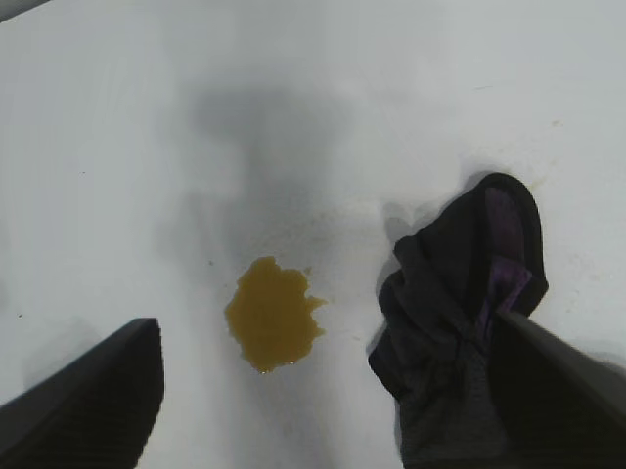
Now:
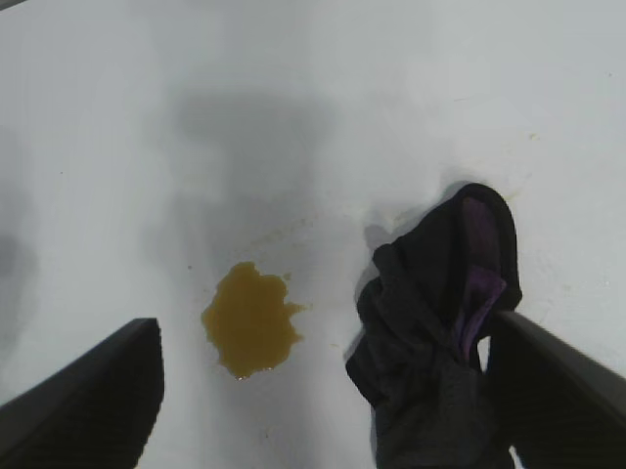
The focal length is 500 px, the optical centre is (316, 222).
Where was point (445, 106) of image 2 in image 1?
[465, 95]
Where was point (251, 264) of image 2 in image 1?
[272, 258]
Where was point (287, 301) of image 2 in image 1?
[308, 295]
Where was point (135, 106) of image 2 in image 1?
[152, 104]
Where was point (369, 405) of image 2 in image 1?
[392, 398]
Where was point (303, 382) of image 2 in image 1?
[326, 376]
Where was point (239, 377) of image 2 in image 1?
[262, 371]
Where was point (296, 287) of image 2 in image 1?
[317, 281]
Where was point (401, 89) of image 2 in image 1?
[419, 79]
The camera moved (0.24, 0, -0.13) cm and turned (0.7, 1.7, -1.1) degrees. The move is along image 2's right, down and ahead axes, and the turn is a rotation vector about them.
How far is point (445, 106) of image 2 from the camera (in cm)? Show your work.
Match in image 1: (465, 95)
Lens distortion: small
Without the rotation = (465, 95) rotated by (-0.7, -1.7, 1.1) degrees = (451, 105)
Parallax in x = 451 − 445 = 6 px, too small to triangulate
Depth by eye ≈ 26.1 cm
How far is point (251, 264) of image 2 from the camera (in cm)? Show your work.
Match in image 1: (272, 258)
Lens distortion: small
Without the rotation = (272, 258) rotated by (-0.7, -1.7, 1.1) degrees = (256, 263)
Parallax in x = 256 − 251 = 5 px, too small to triangulate
Depth by eye ≈ 29.9 cm
